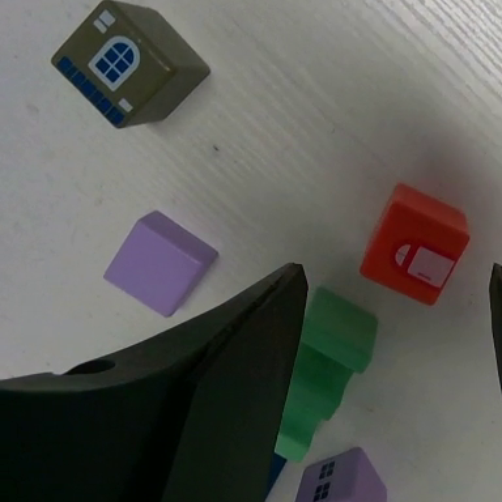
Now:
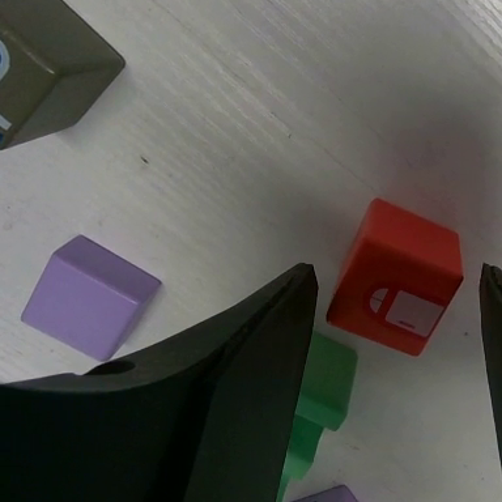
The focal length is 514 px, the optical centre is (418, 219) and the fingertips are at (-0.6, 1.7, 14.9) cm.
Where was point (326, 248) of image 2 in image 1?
[357, 223]
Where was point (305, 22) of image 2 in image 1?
[351, 44]
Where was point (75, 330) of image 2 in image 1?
[147, 289]
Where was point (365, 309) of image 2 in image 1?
[391, 262]
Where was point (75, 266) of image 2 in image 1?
[155, 231]
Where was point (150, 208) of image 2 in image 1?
[216, 189]
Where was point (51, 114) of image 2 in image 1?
[157, 104]
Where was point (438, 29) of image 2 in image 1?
[452, 51]
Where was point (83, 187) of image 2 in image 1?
[163, 170]
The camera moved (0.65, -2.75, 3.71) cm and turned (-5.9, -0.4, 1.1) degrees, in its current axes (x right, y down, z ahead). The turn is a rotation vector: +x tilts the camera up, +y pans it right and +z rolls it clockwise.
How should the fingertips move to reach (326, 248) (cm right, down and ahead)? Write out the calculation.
Same point in image 1: (357, 223)
Lens distortion: small
Without the rotation = (357, 223) rotated by (5.9, 0.4, -1.1) degrees = (360, 171)
Parallax in y = 171 - 248 = -77 px
Pixels from centre = 171 - 219 = -48 px
Depth = (focal length * move down - pixels from centre * move ahead) / parallax = (514 * (-2.75) - (-48) * 3.71) / (-77) = (-1413.5 - (-178.08)) / (-77) = -1235.42 / (-77) = 16.0 cm
Right of the camera = (x - centre x) * depth / focal length = (326 - 418) * 16.0 / 514 = -2.9 cm
Down from the camera = (y - centre y) * depth / focal length = (248 - 219) * 16.0 / 514 = 0.9 cm
From the fingertips = (right, down, depth) - fingertips = (-2.9, 0.9, 16.0) - (-0.6, 1.7, 14.9) = (-2.3, -0.8, 1.1) cm
Would closing now pinch that exact spot? maybe
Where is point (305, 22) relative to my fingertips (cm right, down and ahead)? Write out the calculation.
Same point in image 1: (351, 44)
Lens distortion: small
Without the rotation = (351, 44) rotated by (5.9, 0.4, -1.1) degrees = (348, -16)
Parallax in x = 348 - 305 = 43 px
Pixels from centre = 348 - 418 = -70 px
Depth = (focal length * move right - pixels from centre * move ahead) / parallax = (514 * 0.65 - (-70) * 3.71) / 43 = (334.1 - (-259.7)) / 43 = 593.8 / 43 = 13.8 cm
Right of the camera = (x - centre x) * depth / focal length = (305 - 418) * 13.8 / 514 = -3.0 cm
Down from the camera = (y - centre y) * depth / focal length = (22 - 219) * 13.8 / 514 = -5.3 cm
From the fingertips = (right, down, depth) - fingertips = (-3.0, -5.3, 13.8) - (-0.6, 1.7, 14.9) = (-2.4, -7.0, -1.1) cm
Would closing now pinch that exact spot? no
